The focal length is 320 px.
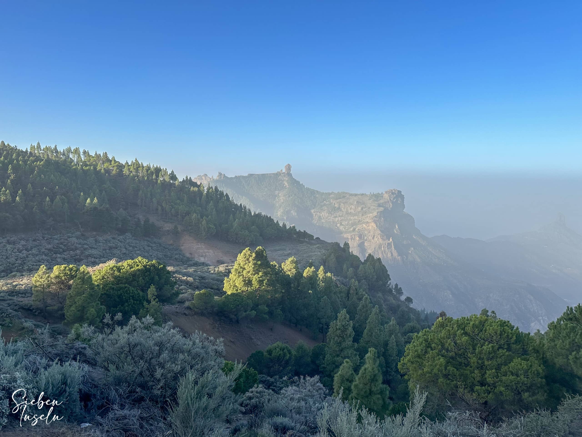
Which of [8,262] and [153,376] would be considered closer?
[153,376]

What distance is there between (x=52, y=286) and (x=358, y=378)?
2090 cm

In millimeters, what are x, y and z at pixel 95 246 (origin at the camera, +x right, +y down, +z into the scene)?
(-32765, 4632, 54156)

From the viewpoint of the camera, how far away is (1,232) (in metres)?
50.9

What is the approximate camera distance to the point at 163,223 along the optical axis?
78188 millimetres

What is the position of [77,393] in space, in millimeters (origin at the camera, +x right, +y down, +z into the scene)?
(-4906, 4022, 7426)

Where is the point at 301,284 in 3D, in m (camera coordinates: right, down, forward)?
(1.29, 8.26, 40.41)

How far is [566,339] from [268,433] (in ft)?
48.2

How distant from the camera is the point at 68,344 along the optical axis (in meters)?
10.3

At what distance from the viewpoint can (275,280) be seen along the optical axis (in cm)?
3703

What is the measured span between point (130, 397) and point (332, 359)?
2108 centimetres

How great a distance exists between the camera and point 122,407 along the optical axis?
7.89 m

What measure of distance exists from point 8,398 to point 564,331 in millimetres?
20134

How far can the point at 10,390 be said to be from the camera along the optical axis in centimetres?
638

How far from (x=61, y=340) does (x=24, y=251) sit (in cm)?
4484

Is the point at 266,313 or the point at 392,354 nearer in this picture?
the point at 392,354

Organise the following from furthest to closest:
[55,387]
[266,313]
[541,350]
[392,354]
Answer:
[266,313] > [392,354] > [541,350] > [55,387]

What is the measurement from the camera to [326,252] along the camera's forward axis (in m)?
74.2

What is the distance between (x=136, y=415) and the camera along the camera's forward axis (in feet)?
23.9

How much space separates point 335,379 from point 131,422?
1566 cm

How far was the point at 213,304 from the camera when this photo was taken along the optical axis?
29656mm

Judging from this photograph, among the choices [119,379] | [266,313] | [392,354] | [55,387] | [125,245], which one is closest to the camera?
[55,387]

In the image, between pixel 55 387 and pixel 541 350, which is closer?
pixel 55 387
